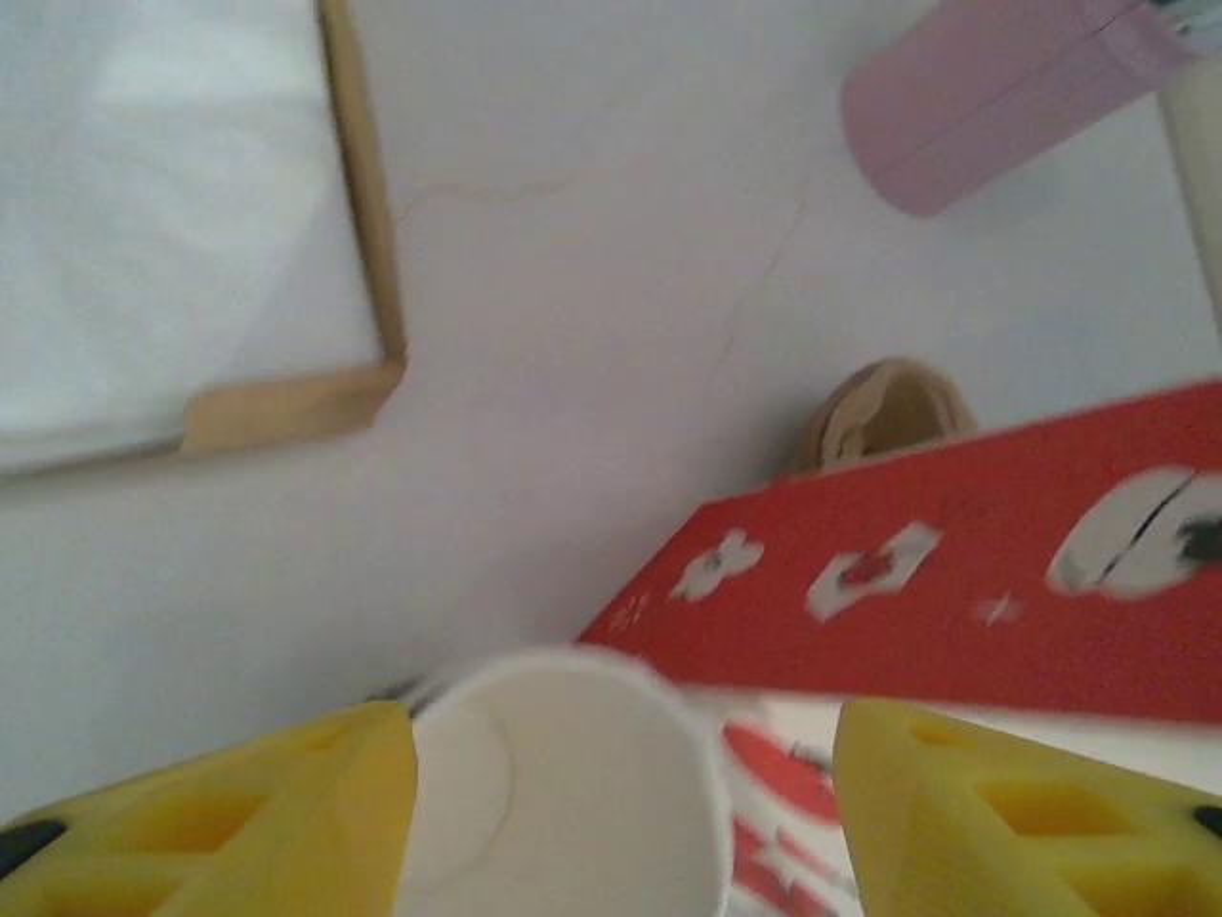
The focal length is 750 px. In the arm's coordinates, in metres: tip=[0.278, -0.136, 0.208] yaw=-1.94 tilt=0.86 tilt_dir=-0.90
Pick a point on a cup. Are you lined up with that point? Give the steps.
Cup: pixel (569, 793)
Where the gripper would land if it went straight down: (453, 711)
Gap right in the picture ≈ 0.058 m
Gap up in the picture ≈ -0.029 m
Picture right, in the arm's axes = (cos(yaw), sin(yaw)) = (cos(-1.94), sin(-1.94)) = (-0.361, -0.933)
Picture up, in the arm's axes = (-sin(yaw), cos(yaw)) = (0.933, -0.361)
Move = gap right × picture right + gap up × picture up = 0.058 × (-0.361, -0.933) + (-0.029) × (0.933, -0.361) = (-0.048, -0.044) m
Target = tip + move = (0.278, -0.136) + (-0.048, -0.044) = (0.230, -0.180) m
Length of the move = √((-0.048)² + (-0.044)²) = 0.065 m
Lined up (within 0.02 m)? 0.065 ≥ 0.02, so no
